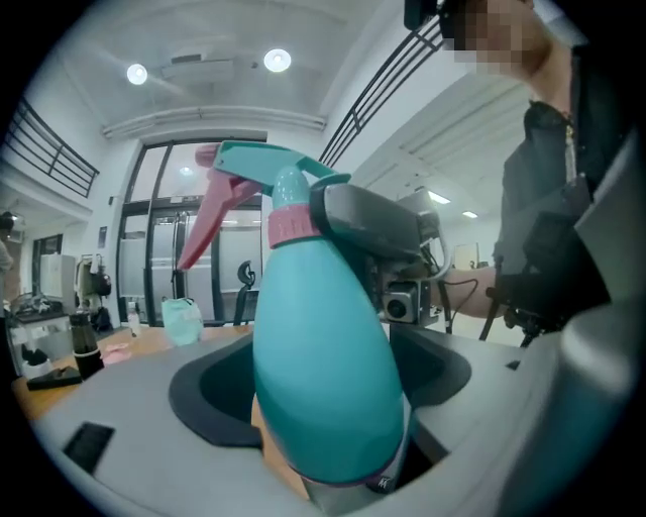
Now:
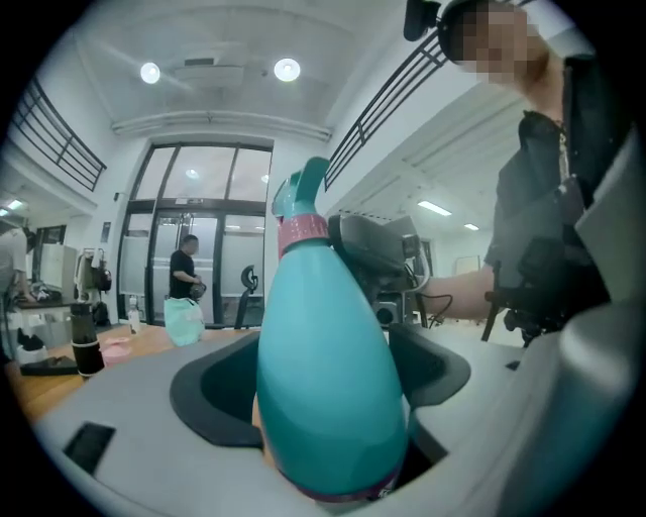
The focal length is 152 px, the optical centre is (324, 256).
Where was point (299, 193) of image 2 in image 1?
moved
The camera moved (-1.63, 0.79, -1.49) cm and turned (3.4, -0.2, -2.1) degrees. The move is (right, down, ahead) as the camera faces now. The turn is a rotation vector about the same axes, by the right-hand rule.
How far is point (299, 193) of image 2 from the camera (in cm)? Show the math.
In image 1: it moved, so can't triangulate
Depth by eye ~ 10.3 cm
